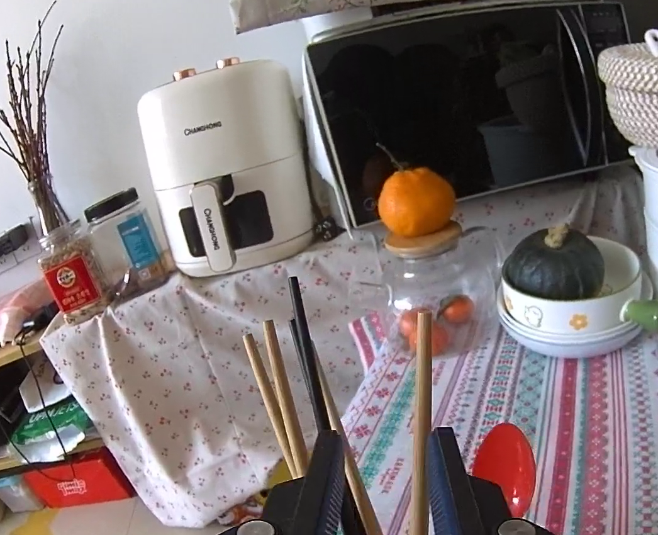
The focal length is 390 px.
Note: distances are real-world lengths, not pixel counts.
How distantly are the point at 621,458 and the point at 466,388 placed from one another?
174 mm

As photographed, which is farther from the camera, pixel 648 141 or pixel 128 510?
pixel 128 510

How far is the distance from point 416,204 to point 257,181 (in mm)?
261

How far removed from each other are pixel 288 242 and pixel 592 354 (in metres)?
0.438

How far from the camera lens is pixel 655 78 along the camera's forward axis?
1.113ft

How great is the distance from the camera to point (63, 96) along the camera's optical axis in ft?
2.666

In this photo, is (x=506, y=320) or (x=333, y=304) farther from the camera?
(x=333, y=304)

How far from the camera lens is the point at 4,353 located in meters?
0.692

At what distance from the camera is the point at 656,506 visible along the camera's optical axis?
0.778 feet

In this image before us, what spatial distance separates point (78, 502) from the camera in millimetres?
864

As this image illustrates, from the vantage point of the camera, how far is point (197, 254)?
0.671 metres

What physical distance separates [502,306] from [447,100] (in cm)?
27.2

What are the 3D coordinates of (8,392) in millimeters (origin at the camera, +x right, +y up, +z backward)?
(-697, -239, -799)

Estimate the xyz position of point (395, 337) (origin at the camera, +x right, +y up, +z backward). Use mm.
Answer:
(80, -84, -552)

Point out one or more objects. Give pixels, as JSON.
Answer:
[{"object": "glass jar", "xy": [434, 286]}]

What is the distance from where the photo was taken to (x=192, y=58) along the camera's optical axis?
2.670 feet

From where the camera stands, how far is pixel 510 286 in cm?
44.8

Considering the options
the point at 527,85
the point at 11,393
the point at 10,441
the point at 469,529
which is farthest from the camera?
the point at 11,393
